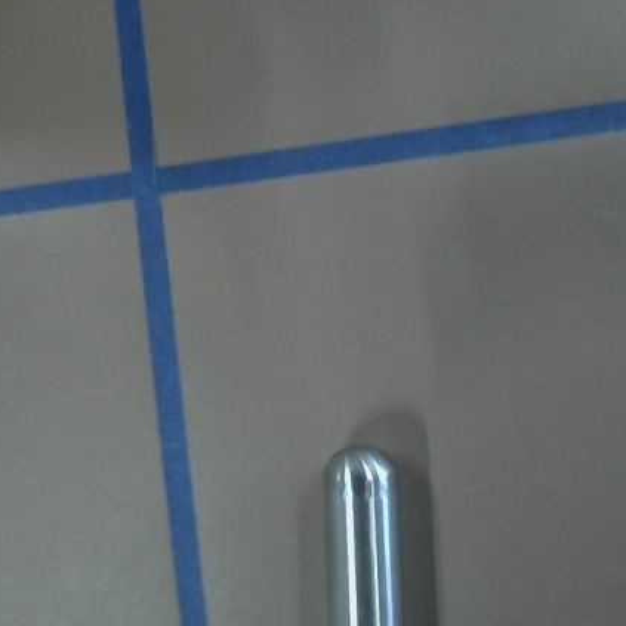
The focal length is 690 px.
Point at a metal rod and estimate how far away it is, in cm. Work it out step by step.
Pixel: (358, 478)
Edges: (329, 538), (397, 535)
Apparent size = √((397 - 329)² + (538 - 535)²) = 68 px
Physical size ≈ 2.2 cm
Depth = focal length × physical size / apparent size = 690 × 2.2 / 68 = 22.3 cm
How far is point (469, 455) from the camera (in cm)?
22.7
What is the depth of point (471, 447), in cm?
22.7
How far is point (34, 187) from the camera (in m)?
0.249
